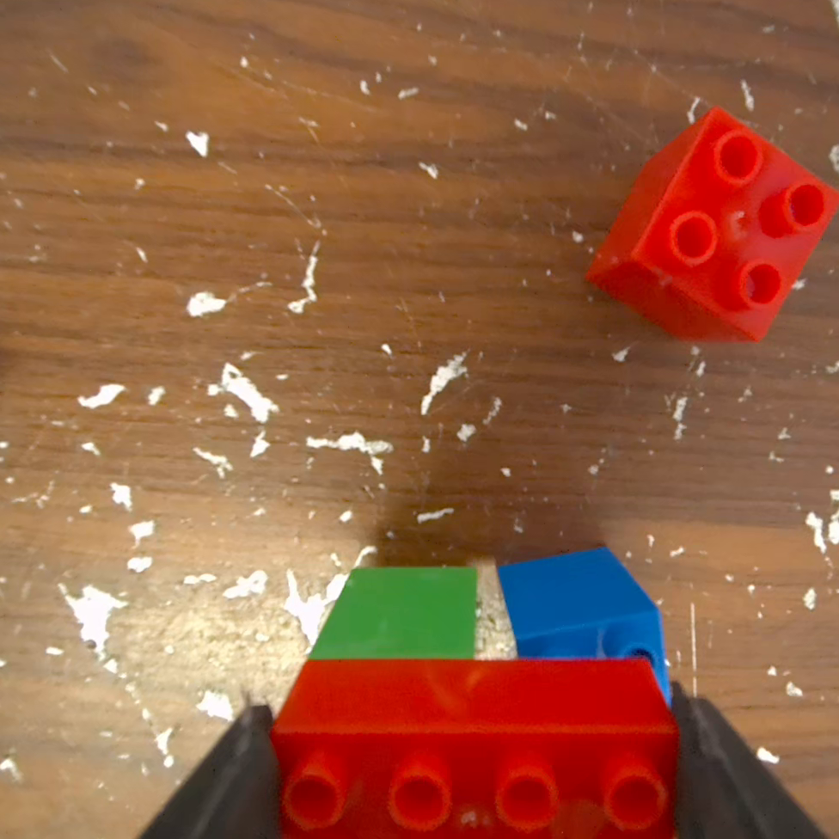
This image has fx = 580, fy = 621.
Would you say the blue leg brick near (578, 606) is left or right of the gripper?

Right.

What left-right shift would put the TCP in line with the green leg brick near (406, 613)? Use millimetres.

Left by 12 millimetres.

